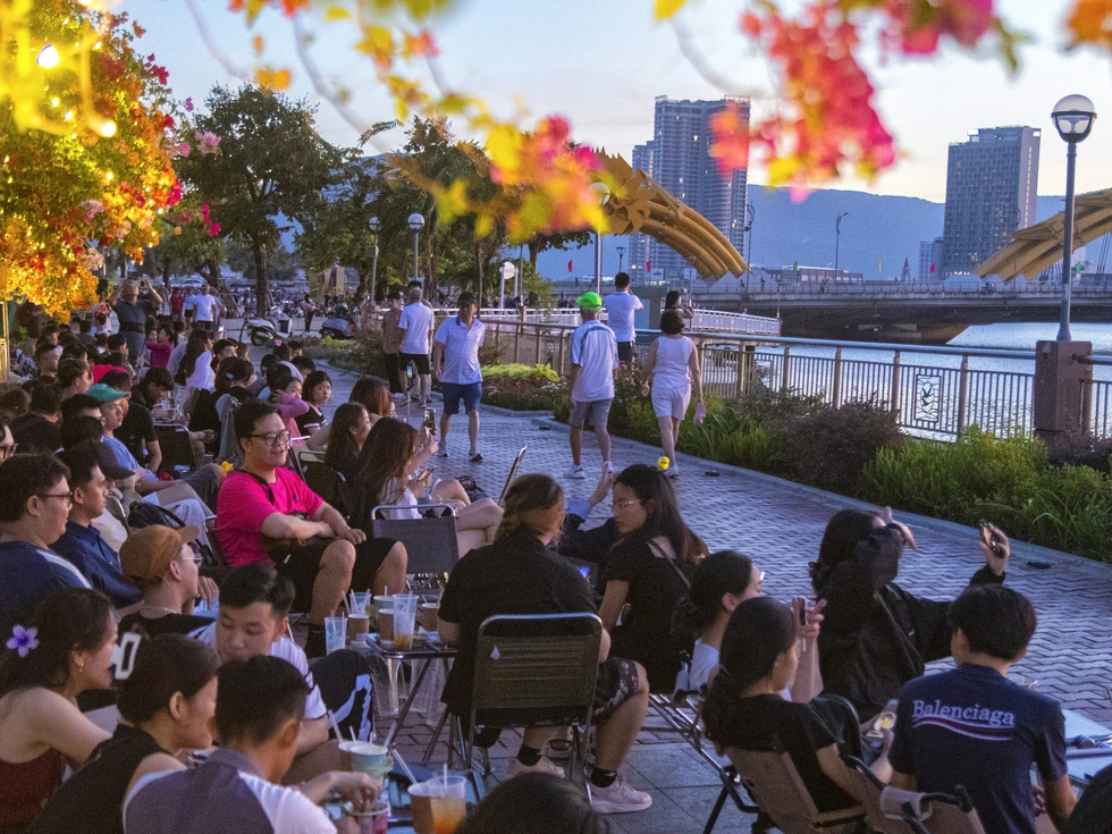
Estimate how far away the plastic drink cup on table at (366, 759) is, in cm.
373.4
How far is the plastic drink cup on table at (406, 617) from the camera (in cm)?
544.5
